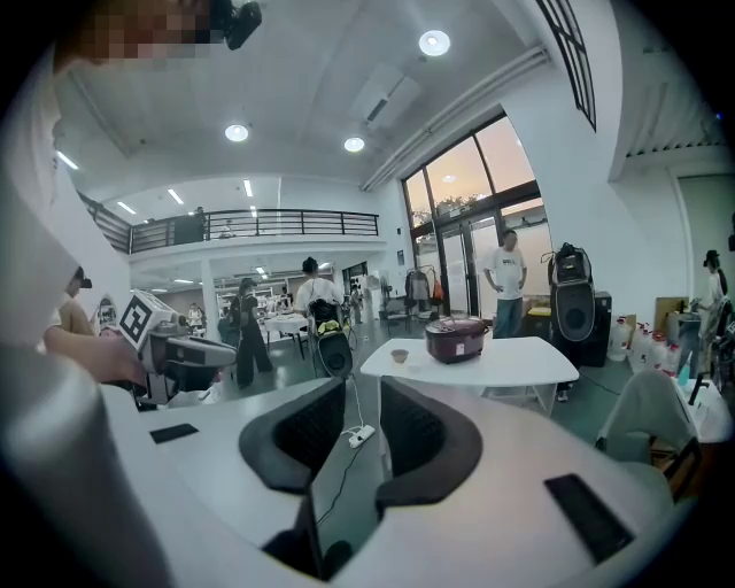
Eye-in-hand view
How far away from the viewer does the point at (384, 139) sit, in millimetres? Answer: Roughly 3930mm.
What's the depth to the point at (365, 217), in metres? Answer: Roughly 5.560m.
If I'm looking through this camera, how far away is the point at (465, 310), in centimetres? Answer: Roughly 387.3cm.
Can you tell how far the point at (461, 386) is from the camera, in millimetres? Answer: Roughly 700mm.
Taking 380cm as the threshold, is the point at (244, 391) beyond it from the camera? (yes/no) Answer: No.
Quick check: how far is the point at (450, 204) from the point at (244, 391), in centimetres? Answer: Roughly 548.6cm.
